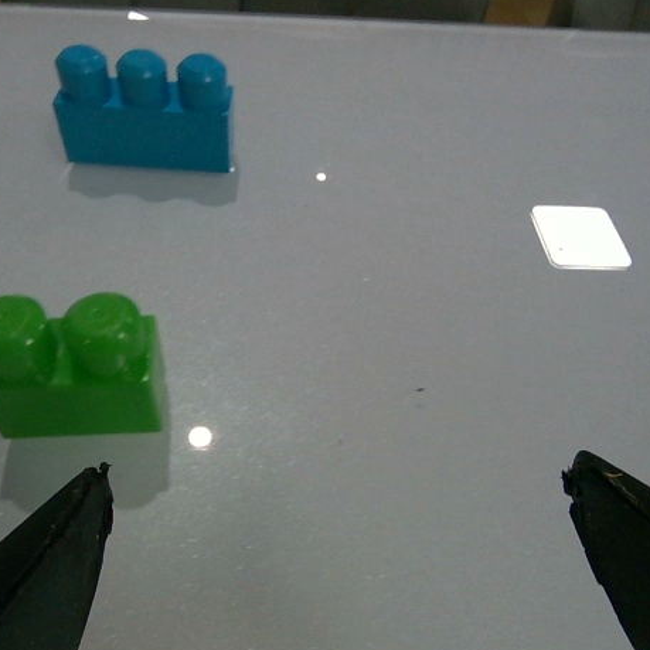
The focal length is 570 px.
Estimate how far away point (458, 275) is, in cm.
30.2
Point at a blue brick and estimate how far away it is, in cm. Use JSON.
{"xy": [143, 111], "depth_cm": 30.6}
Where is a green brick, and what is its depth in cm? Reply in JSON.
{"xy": [68, 366], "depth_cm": 19.8}
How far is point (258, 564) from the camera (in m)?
0.205
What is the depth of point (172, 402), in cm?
24.3
